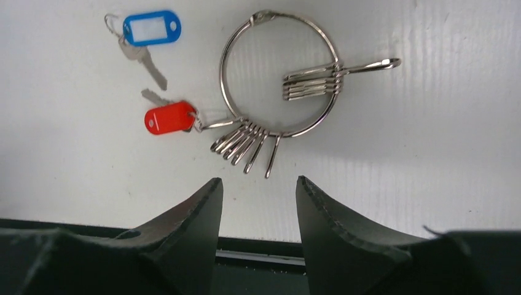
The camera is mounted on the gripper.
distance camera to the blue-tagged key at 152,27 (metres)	0.199
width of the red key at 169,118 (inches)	0.8
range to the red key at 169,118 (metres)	0.213
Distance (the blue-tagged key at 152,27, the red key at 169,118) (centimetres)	6.9
